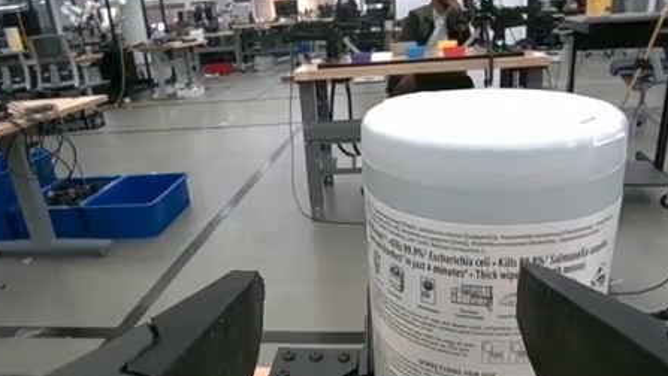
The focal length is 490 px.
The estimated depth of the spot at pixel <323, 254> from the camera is 2.22 m.
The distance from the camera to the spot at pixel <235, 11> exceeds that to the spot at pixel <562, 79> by 2.73 m.
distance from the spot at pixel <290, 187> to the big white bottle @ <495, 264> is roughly 2.89 m
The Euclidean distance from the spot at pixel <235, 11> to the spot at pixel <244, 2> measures 0.14 m.
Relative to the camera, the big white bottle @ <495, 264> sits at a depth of 0.17 m.
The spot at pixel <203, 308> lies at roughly 0.08 m from the camera.
